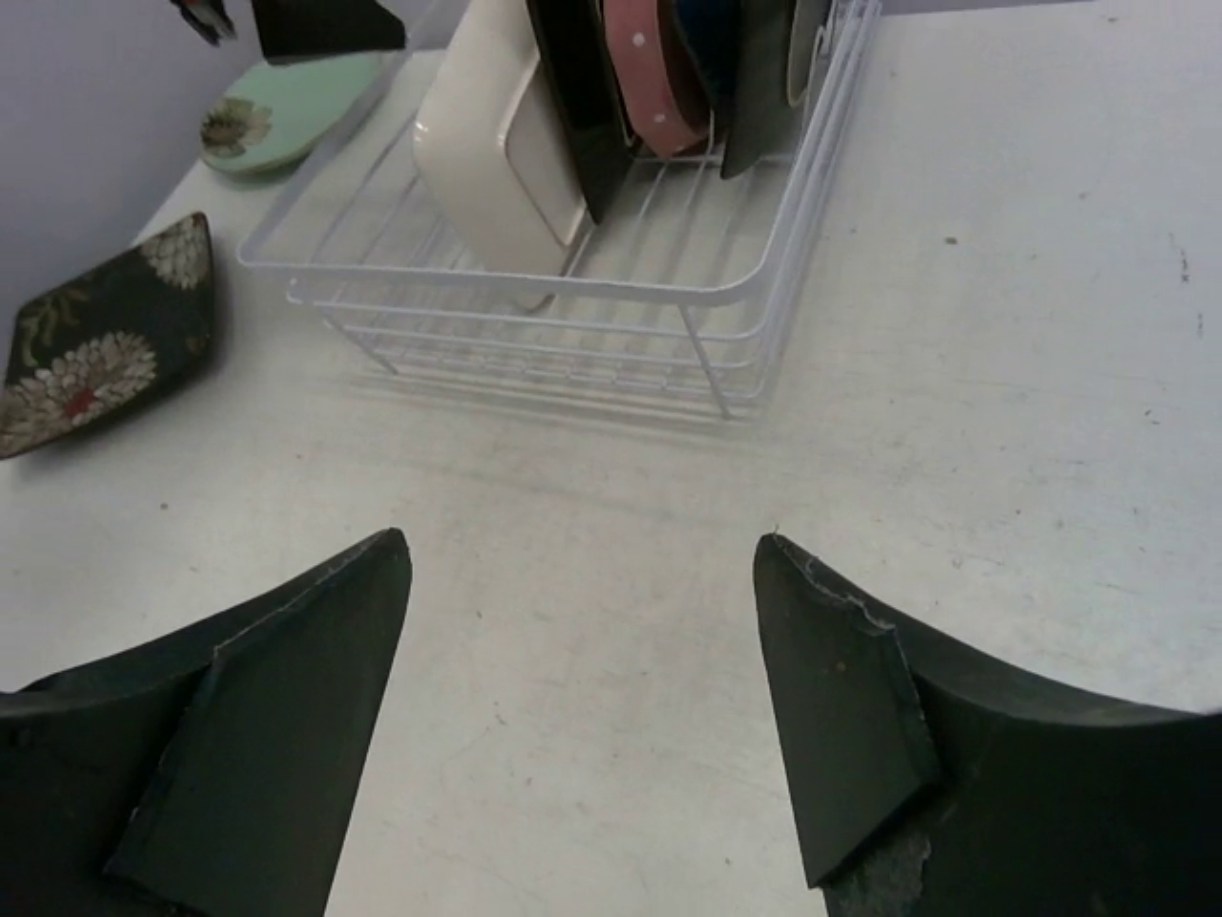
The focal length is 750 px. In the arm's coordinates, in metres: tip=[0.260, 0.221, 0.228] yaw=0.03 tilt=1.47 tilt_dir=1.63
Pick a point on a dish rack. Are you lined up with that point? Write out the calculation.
Dish rack: at (684, 304)
Spot straight below the gripper: (748, 767)
Error right in the picture ≈ 0.007 m (measured parallel to the ground, though from here the point appears left of the landing spot)
Error up in the picture ≈ 0.161 m
Picture right, in the arm's axes = (cos(yaw), sin(yaw)) = (cos(0.03), sin(0.03)) = (1.000, 0.030)
Picture up, in the arm's axes = (-sin(yaw), cos(yaw)) = (-0.030, 1.000)
Move = error right * picture right + error up * picture up = 0.007 * (1.000, 0.030) + 0.161 * (-0.030, 1.000) = (0.002, 0.161) m
Goal = tip + move = (0.260, 0.221) + (0.002, 0.161) = (0.262, 0.382) m
Length of the move = sqrt(0.002^2 + 0.161^2) = 0.161 m
Lined up (within 0.02 m)? 0.161 >= 0.02, so no
